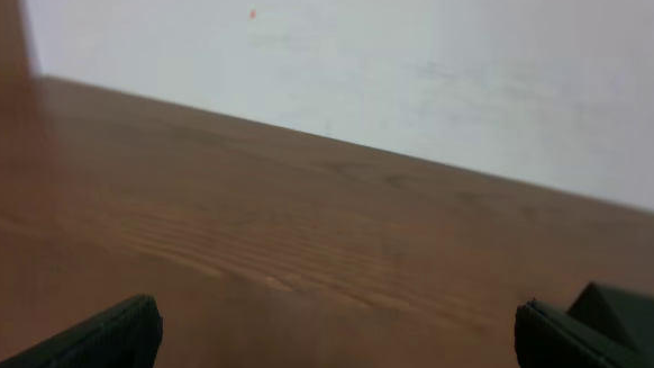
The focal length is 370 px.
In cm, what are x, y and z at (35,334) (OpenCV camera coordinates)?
(-19.8, 10.3, 25.2)

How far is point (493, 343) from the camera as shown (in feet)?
1.01

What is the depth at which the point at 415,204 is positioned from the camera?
0.49 metres

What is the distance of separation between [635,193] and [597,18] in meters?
0.31

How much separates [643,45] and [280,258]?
572 mm

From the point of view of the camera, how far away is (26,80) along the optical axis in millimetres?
610

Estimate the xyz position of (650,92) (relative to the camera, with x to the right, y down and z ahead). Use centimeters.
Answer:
(47.8, -13.5, 51.9)

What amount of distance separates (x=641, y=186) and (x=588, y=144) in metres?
0.13

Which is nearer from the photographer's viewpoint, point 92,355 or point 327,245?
point 92,355

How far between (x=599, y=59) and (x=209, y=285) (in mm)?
592

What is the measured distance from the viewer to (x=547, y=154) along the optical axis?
0.58 metres

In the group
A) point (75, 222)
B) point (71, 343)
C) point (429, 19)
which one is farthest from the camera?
point (429, 19)

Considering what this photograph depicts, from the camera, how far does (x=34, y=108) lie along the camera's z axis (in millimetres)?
536

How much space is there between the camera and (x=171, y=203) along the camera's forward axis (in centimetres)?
40.2

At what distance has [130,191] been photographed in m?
0.41

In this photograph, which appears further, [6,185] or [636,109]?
[636,109]

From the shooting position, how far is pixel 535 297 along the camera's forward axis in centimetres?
36.8

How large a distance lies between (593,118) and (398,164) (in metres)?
0.31

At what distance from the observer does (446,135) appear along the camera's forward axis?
59.4 centimetres

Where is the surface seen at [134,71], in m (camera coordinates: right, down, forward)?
(-0.321, -0.187, 0.619)

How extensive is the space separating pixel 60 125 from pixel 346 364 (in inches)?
19.52

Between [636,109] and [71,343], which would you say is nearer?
[71,343]

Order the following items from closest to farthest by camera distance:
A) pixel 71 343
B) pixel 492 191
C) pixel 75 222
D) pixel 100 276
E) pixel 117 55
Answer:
pixel 71 343, pixel 100 276, pixel 75 222, pixel 492 191, pixel 117 55
